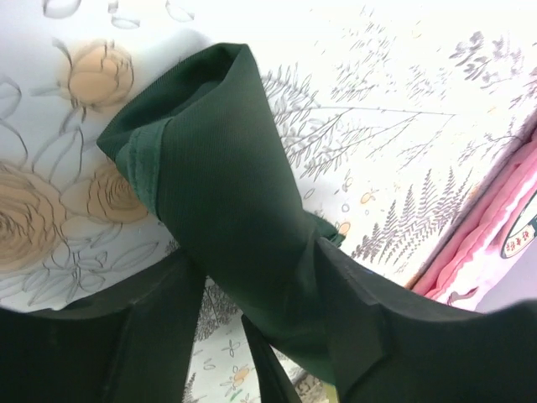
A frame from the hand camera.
Aligning the TCP with the napkin located at [222, 176] requires a shift to the left.
